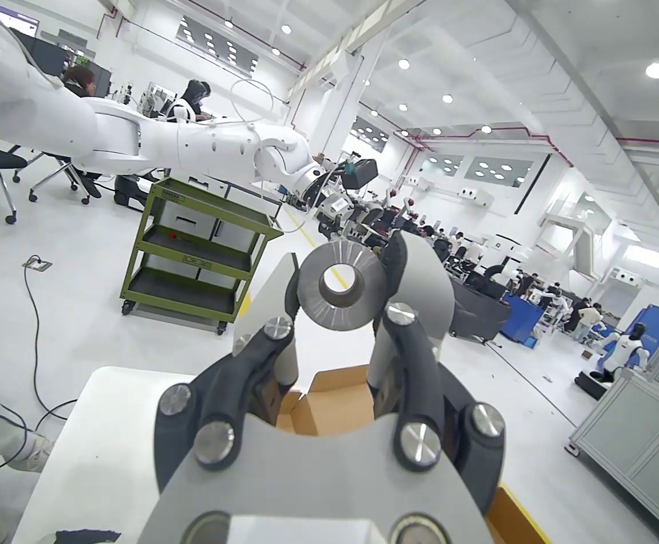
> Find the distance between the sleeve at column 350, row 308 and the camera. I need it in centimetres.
11.6cm
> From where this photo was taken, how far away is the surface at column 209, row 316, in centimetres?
162.7cm
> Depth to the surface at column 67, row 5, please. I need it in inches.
161.4in
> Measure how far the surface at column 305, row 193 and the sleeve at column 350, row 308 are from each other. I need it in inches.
16.9in
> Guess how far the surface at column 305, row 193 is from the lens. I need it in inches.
20.0in
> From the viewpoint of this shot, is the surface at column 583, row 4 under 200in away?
yes
